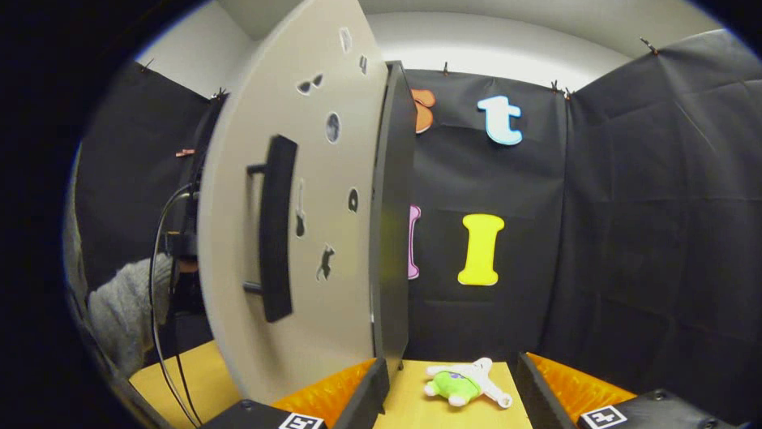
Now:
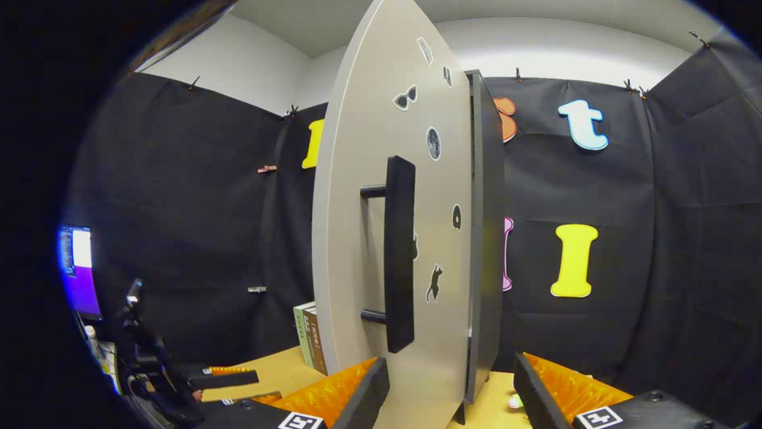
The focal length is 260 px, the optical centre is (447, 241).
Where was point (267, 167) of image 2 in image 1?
[185, 151]
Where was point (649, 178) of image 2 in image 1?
[560, 173]
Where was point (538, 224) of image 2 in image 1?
[446, 213]
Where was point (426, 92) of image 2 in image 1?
[335, 79]
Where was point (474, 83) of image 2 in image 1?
[393, 73]
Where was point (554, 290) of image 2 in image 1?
[461, 278]
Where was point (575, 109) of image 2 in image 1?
[494, 105]
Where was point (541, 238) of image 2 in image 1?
[449, 227]
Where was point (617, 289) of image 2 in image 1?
[524, 278]
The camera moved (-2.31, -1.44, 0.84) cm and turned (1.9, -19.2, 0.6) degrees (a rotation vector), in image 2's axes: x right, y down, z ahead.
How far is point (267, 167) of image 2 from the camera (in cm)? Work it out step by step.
Match in image 1: (185, 151)
Lens distortion: too large to triangulate
Depth by eye ~ 110.4 cm
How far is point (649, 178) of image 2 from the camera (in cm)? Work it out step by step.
Match in image 1: (560, 173)
Lens distortion: too large to triangulate
Depth by eye ~ 76.0 cm
